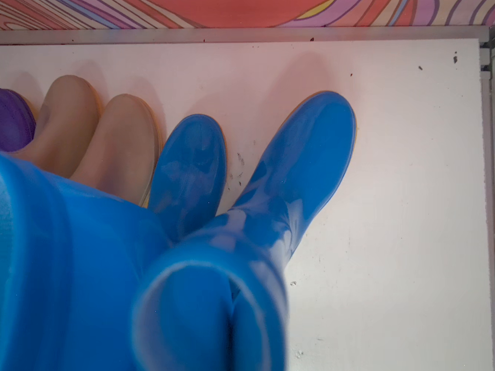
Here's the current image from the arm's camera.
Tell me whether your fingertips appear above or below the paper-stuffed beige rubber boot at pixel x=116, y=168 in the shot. Below.
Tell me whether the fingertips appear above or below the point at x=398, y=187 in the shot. Below.
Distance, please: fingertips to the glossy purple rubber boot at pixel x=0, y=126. Roughly 15.6 in.
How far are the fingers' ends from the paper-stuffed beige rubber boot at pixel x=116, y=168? Roughly 9.8 in.
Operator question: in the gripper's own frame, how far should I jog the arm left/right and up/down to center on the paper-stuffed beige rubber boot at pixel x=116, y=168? Left 5.4 in / down 1.3 in.
